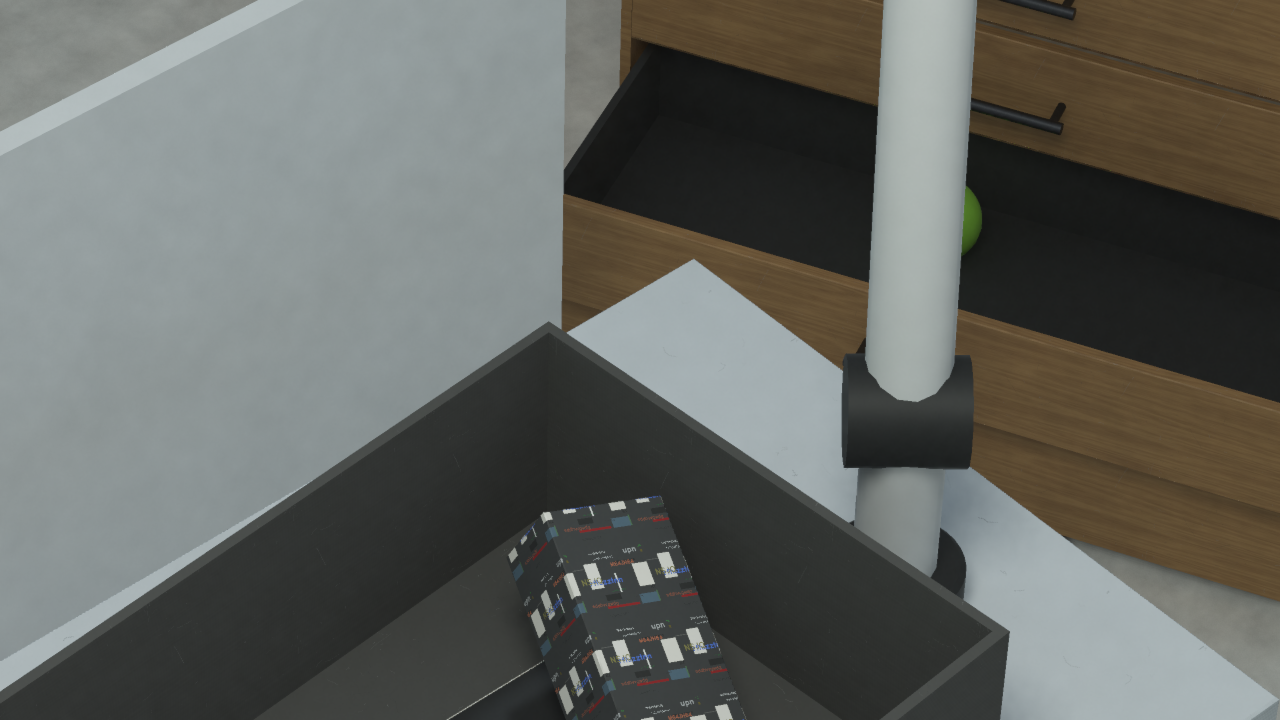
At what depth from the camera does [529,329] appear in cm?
350.9

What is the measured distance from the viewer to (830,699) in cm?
298.5

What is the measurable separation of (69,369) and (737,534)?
19.91 inches

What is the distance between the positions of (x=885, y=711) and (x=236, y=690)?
1.373 ft

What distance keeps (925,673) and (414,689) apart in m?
0.35

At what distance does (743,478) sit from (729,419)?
0.27 metres

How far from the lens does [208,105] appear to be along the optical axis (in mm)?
3106

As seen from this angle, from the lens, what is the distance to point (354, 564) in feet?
9.75

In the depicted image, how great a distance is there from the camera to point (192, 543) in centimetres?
335.9

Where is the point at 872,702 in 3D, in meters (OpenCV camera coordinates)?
(0.150, 0.221, 2.952)

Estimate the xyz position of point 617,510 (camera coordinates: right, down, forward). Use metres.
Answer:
(-0.015, 0.097, 2.948)

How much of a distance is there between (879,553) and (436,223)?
616 mm

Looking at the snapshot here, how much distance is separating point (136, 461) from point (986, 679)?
0.73 m

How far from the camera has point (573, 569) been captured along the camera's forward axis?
9.551 feet

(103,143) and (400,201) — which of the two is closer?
(103,143)

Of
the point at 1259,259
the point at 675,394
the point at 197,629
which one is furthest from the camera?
the point at 1259,259

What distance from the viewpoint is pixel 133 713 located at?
2868mm

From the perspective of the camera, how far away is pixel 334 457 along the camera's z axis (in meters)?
3.42

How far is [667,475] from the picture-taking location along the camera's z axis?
2992 millimetres

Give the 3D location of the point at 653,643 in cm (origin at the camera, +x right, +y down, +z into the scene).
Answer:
(0.9, 18.0, 290.8)

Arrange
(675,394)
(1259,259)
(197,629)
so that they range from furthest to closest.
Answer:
(1259,259) → (675,394) → (197,629)

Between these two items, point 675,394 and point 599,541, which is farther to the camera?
point 675,394
